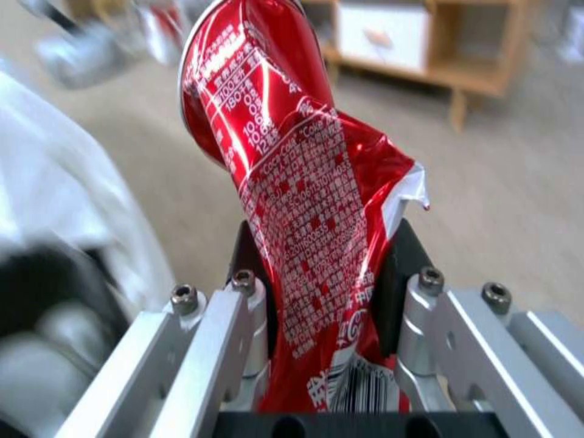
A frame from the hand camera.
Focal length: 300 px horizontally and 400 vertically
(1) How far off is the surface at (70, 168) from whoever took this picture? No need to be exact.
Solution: Around 52 cm.
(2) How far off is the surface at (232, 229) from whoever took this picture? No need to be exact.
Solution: Around 101 cm.
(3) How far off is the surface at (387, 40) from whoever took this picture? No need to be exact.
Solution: Around 132 cm.
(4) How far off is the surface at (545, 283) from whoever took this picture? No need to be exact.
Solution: Around 74 cm.
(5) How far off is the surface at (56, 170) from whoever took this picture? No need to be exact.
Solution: Around 49 cm.
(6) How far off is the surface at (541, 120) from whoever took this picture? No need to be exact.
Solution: Around 123 cm.
